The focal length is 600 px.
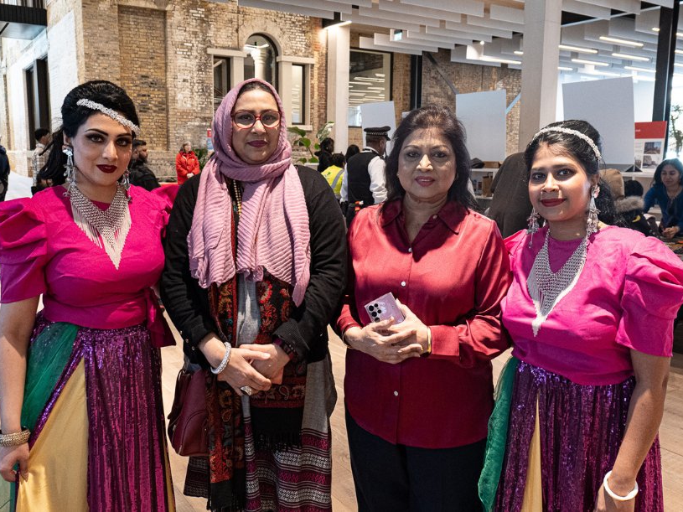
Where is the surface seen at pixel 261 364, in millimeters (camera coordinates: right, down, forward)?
(-220, 297, 1622)

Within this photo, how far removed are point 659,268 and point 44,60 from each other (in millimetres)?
16526

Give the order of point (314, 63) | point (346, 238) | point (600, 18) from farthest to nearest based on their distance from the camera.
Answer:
1. point (314, 63)
2. point (600, 18)
3. point (346, 238)

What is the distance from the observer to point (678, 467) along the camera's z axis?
3.04 metres

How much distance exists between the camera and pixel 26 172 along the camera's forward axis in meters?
15.6

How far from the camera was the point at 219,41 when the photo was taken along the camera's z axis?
1361cm

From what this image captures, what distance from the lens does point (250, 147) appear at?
5.55 ft

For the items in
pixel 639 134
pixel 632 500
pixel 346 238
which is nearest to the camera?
pixel 632 500

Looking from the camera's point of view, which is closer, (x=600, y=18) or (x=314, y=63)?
(x=600, y=18)

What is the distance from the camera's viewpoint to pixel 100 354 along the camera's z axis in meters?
1.64

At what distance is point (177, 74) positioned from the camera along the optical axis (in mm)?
13131

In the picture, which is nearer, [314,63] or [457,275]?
[457,275]

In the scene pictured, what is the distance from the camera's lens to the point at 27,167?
51.0ft

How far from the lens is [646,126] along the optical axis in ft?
24.7

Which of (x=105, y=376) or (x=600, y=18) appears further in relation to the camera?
(x=600, y=18)

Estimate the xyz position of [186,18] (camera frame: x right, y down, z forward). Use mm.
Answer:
(-3420, -5227, 13082)

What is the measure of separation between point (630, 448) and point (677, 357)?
392 centimetres

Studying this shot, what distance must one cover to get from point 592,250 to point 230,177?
0.99 meters

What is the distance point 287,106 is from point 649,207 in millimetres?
10228

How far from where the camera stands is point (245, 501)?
1792mm

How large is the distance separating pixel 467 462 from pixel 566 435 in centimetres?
29

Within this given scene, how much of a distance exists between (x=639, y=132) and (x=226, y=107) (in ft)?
24.2

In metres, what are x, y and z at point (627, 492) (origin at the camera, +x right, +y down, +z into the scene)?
(0.67, 0.55, 1.41)
